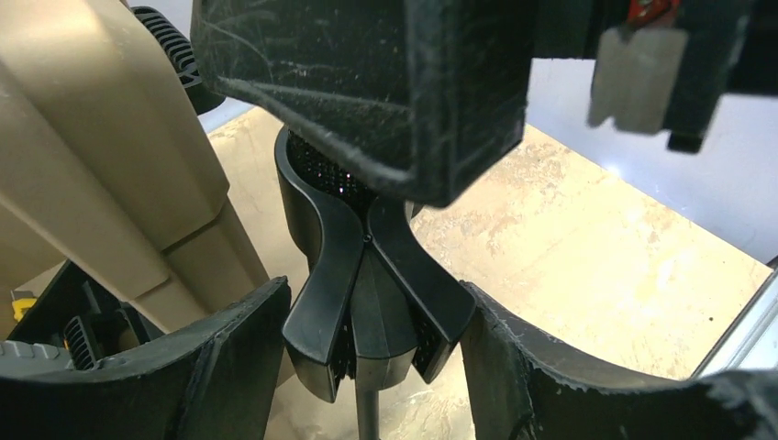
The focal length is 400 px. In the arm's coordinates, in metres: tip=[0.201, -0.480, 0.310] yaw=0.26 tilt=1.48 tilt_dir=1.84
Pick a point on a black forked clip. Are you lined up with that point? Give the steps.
Black forked clip: pixel (382, 312)
Spot straight below the gripper: (374, 288)
Gap right in the picture ≈ 0.009 m
Gap up in the picture ≈ -0.026 m
Picture right, in the arm's axes = (cos(yaw), sin(yaw)) = (cos(0.26), sin(0.26)) = (0.966, 0.257)
Picture up, in the arm's axes = (-sin(yaw), cos(yaw)) = (-0.257, 0.966)
Move = gap right × picture right + gap up × picture up = 0.009 × (0.966, 0.257) + (-0.026) × (-0.257, 0.966) = (0.015, -0.023) m
New position = tip + move = (0.201, -0.480) + (0.015, -0.023) = (0.216, -0.503) m
Distance to move = √(0.015² + (-0.023)²) = 0.027 m
Lined up (within 0.02 m)? 0.027 ≥ 0.02, so no
